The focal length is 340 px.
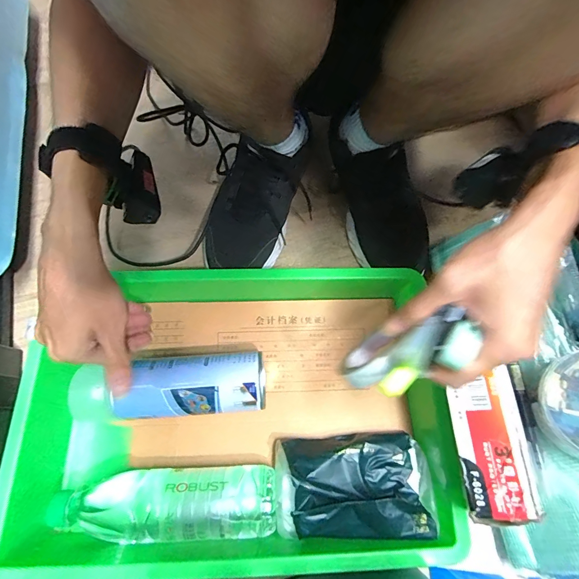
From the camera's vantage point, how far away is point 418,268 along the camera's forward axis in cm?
44.4

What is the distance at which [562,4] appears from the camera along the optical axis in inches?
5.90

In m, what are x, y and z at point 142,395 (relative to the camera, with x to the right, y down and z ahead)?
(-0.149, 0.107, 0.342)

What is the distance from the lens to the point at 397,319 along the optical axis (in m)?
0.261

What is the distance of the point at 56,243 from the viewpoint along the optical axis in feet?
0.810

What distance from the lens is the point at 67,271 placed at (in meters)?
0.249

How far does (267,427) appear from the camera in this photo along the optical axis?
39.0cm

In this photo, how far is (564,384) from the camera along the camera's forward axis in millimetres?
300

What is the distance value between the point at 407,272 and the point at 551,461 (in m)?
0.223

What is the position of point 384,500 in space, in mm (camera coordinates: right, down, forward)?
(89, 198, 317)

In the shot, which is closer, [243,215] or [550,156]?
[550,156]

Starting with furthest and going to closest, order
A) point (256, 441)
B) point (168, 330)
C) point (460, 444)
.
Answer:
point (168, 330) > point (256, 441) > point (460, 444)

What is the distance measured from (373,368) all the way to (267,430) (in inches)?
7.51

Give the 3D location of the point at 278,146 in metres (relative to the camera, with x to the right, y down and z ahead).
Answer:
(-0.013, -0.166, 0.392)

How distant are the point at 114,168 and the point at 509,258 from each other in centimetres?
31.2

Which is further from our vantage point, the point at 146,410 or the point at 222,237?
the point at 222,237

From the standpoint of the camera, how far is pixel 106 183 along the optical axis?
29.0 cm

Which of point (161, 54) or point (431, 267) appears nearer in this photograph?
point (161, 54)

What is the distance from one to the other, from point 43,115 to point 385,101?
564 millimetres

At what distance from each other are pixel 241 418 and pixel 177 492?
0.322 feet

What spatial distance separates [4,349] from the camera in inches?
15.90

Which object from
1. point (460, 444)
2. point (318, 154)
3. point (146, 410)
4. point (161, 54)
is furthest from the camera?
point (318, 154)

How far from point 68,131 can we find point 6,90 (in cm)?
30.5
